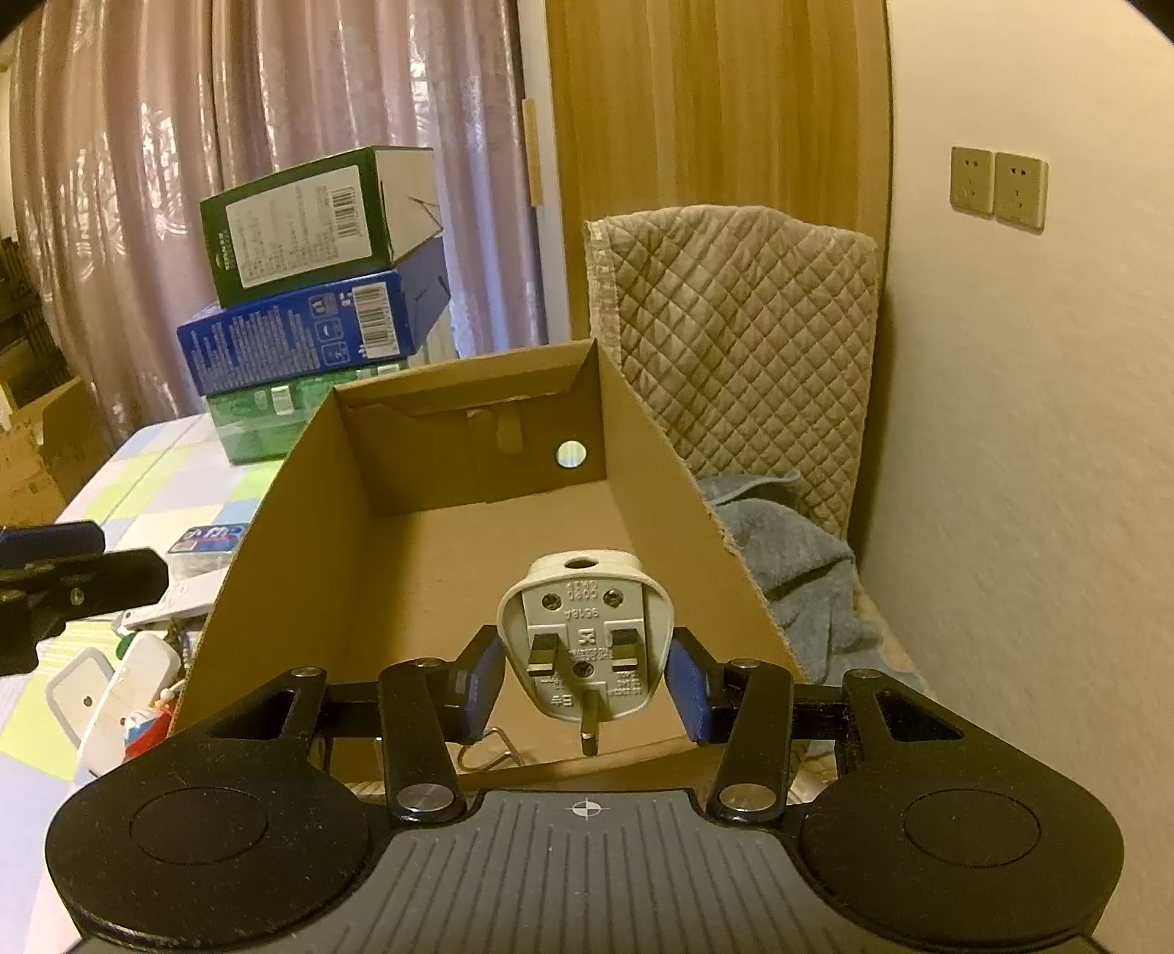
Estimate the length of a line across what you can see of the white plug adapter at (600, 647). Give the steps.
True size ≈ 4.4 cm
Endpoints: (529, 571), (650, 700)
Apparent size = √((650 − 529)² + (700 − 571)²) = 177 px
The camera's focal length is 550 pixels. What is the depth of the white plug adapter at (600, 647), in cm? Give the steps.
Distance from the camera = focal length × true size / apparent size = 550 × 4.4 / 177 = 13.7 cm
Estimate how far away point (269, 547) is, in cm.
25.2
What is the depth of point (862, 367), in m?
0.71
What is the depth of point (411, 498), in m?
0.45
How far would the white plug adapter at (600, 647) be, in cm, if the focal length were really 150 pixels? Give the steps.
Distance from the camera = focal length × true size / apparent size = 150 × 4.4 / 177 = 3.7 cm
